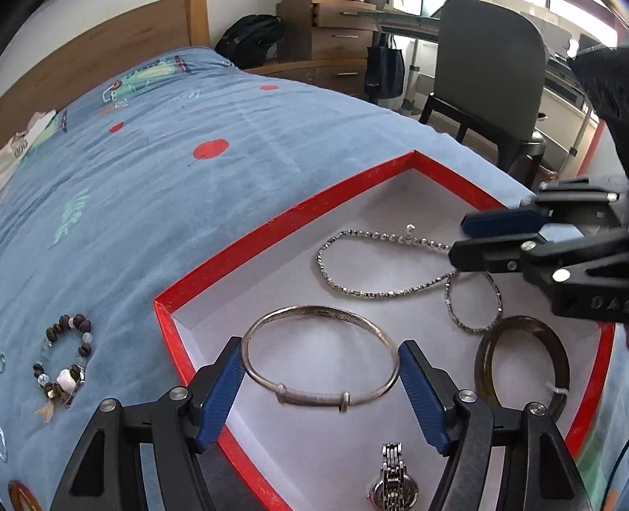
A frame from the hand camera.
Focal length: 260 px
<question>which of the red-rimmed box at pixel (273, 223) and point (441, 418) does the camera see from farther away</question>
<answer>The red-rimmed box at pixel (273, 223) is the more distant one.</answer>
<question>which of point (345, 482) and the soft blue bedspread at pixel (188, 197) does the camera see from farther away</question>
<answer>The soft blue bedspread at pixel (188, 197) is the more distant one.</answer>
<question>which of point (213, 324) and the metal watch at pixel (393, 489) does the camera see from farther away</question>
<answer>Point (213, 324) is the more distant one.</answer>
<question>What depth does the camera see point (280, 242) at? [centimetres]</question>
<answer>15.1 cm from the camera.</answer>
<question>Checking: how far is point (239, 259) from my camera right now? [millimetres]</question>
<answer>The camera is 137 mm from point (239, 259).</answer>
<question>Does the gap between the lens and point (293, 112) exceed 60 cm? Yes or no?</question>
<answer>no</answer>
